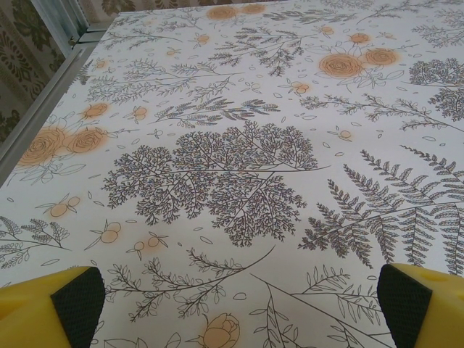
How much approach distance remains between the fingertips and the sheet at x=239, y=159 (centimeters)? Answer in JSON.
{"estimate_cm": 12.6}
